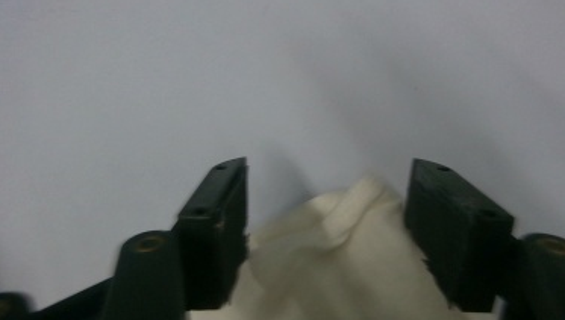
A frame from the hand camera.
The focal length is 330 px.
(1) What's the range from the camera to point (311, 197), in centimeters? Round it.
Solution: 12 centimeters.
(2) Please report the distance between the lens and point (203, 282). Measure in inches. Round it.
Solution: 3 inches.
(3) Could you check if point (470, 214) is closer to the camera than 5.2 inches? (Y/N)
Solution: Y.
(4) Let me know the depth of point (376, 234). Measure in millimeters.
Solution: 91 millimeters.
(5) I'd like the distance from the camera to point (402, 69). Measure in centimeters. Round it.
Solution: 13 centimeters.
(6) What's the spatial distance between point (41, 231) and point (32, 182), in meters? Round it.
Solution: 0.02 meters.
